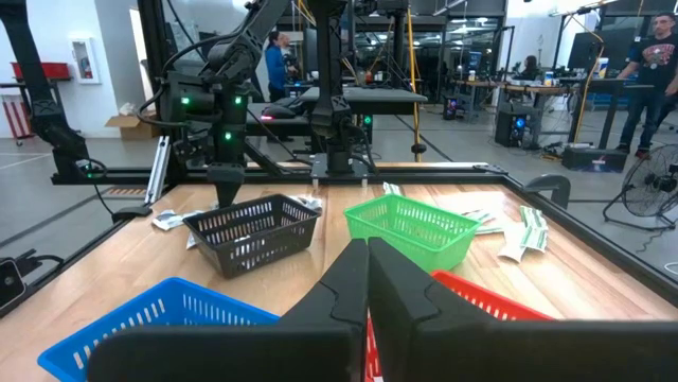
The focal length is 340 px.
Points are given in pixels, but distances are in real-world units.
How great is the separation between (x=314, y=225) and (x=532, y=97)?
4219mm

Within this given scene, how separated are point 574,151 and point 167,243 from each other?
3913mm

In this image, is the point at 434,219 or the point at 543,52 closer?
the point at 434,219

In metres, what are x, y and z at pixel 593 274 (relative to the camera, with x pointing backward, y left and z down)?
(-0.431, -0.324, 0.102)

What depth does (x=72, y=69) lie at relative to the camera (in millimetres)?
3669

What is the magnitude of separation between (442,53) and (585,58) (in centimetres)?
139.3

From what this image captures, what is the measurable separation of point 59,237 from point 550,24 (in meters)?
4.758

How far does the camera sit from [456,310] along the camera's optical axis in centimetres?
6.2

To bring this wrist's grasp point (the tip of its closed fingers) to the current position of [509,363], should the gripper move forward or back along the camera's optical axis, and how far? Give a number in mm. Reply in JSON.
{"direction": "back", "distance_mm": 73}

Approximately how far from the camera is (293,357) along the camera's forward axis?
35 mm

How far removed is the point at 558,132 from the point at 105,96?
196.57 inches

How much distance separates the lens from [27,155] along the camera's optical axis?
3801 millimetres

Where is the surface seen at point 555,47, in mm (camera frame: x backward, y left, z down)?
(-3649, -2336, -1564)

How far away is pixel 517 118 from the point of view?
149.59 inches

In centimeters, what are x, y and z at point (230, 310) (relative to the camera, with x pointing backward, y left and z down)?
(-29.4, 9.2, 10.0)

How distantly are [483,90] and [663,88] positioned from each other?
5.683 feet

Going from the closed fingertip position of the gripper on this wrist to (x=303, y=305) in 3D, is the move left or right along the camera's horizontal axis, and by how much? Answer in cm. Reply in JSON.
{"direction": "left", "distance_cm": 1.7}

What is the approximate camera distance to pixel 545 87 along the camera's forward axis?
3.319 metres

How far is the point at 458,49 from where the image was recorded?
155.03 inches

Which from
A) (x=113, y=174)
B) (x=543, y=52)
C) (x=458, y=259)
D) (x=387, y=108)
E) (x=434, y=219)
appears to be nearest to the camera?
(x=458, y=259)

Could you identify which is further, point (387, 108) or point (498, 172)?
point (387, 108)

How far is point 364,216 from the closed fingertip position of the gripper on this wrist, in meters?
0.395

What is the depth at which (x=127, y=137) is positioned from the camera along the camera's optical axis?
400.9cm

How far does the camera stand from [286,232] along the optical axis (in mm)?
448

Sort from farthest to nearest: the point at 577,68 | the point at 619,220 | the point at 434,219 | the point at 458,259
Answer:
the point at 577,68 > the point at 619,220 > the point at 434,219 > the point at 458,259

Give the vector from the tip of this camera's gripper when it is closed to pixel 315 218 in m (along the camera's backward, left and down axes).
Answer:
(-0.363, 0.041, 0.015)

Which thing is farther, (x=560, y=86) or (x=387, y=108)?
(x=560, y=86)
